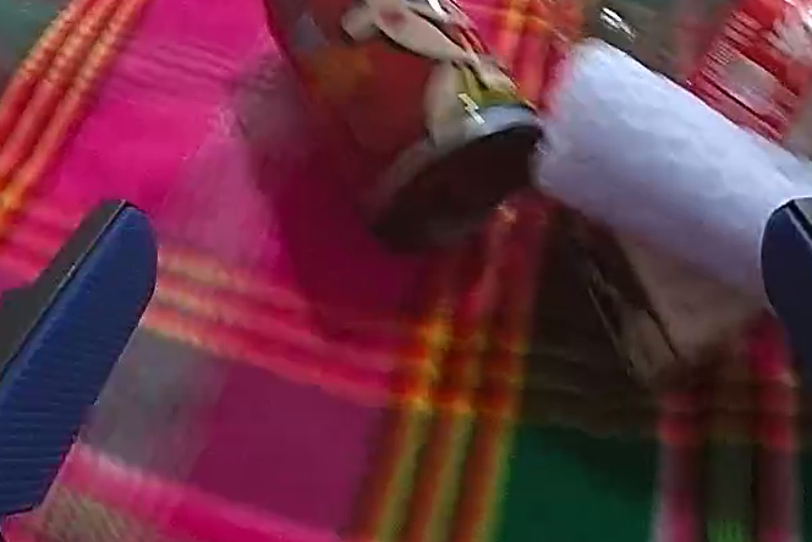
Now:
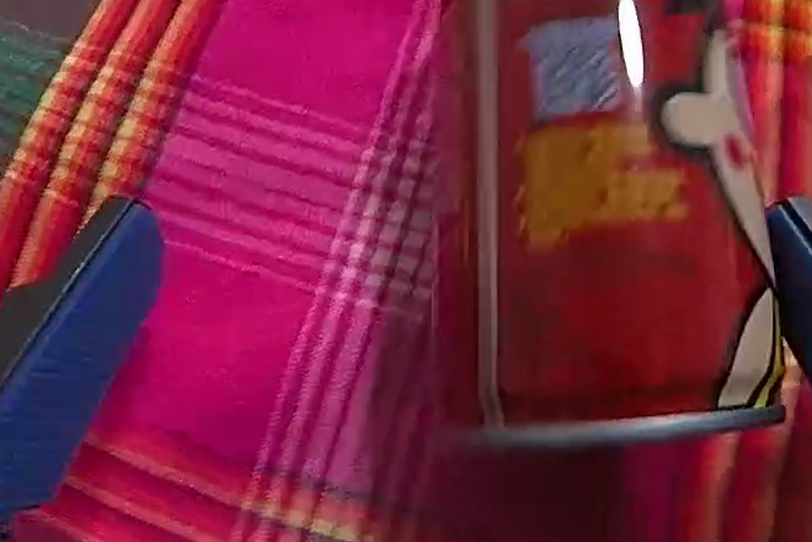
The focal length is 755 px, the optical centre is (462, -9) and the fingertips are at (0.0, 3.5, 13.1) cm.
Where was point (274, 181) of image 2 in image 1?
[188, 79]
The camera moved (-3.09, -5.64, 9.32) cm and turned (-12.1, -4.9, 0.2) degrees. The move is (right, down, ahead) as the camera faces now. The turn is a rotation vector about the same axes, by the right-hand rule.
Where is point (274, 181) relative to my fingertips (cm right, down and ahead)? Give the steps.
Same point in image 1: (188, 79)
Lens distortion: small
Without the rotation = (188, 79) rotated by (12.1, 4.9, -0.2) degrees = (260, -81)
Shift in y = -81 - 181 = -262 px
Pixels from centre = -81 - (-9) = -72 px
Depth = (focal length * move down - pixels from centre * move ahead) / shift = (755 * (-5.64) - (-72) * 9.32) / (-262) = (-4258.2 - (-671.04)) / (-262) = -3587.16 / (-262) = 13.7 cm
Right of the camera: about -3.6 cm
Down from the camera: about 3.6 cm
Offset = (right, down, depth) - fingertips = (-3.6, 3.6, 13.7) - (0.0, 3.5, 13.1) = (-3.6, 0.1, 0.6) cm
Is that point where the fingertips would close? maybe
